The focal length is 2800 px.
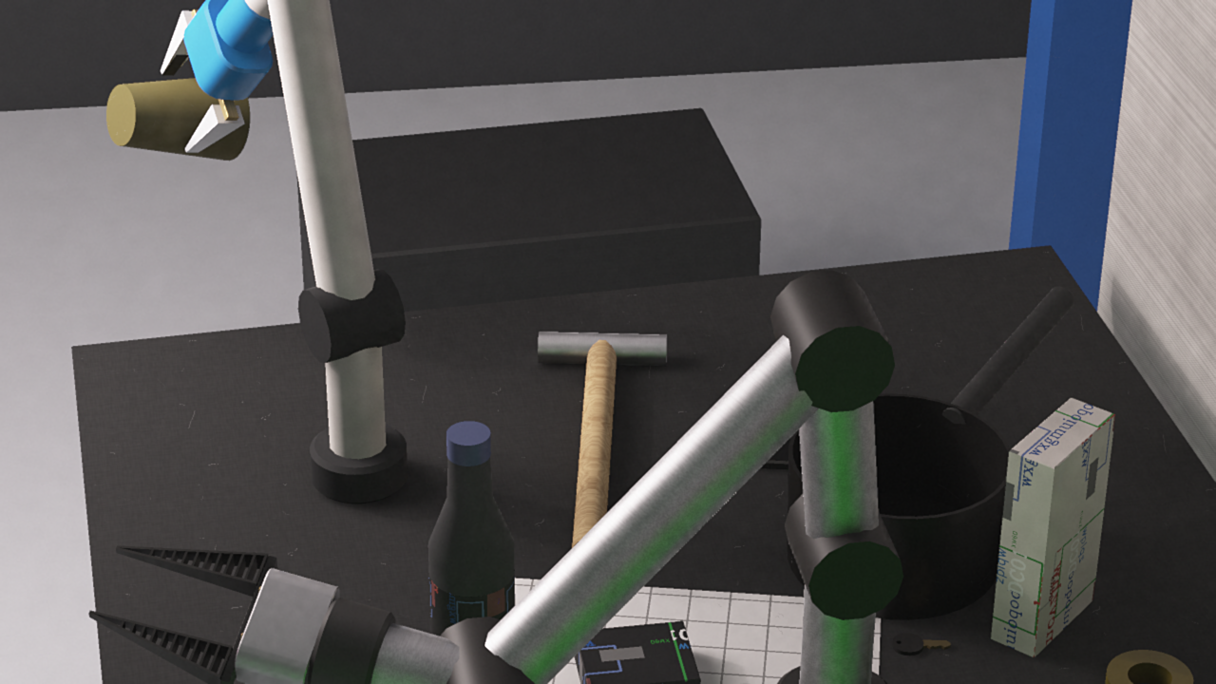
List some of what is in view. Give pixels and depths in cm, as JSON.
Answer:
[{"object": "hammer", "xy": [598, 405], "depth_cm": 231.1}, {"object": "bottle", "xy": [469, 538], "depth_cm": 192.0}]

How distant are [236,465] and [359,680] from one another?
539 millimetres

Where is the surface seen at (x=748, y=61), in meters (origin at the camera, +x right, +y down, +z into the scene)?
(0.225, -0.451, 4.489)

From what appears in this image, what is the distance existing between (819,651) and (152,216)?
233.6 centimetres

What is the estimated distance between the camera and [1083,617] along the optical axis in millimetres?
2111

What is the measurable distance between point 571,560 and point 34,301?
2235 mm

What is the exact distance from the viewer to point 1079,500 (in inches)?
80.23

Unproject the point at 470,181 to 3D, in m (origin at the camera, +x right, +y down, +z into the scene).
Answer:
(-0.166, -0.193, 3.378)

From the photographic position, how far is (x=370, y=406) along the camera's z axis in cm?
220.3

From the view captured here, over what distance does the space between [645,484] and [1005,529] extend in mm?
360

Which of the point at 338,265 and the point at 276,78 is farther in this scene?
the point at 276,78

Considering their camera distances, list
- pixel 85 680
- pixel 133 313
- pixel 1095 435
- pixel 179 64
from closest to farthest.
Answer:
pixel 1095 435 < pixel 179 64 < pixel 85 680 < pixel 133 313

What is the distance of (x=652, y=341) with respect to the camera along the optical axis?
239.7cm

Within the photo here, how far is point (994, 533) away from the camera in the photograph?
210.6 centimetres

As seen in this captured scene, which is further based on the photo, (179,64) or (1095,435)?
(179,64)

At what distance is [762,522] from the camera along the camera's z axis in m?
2.213

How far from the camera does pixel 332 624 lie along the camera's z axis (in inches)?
69.91

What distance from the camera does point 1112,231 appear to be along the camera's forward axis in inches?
102.24
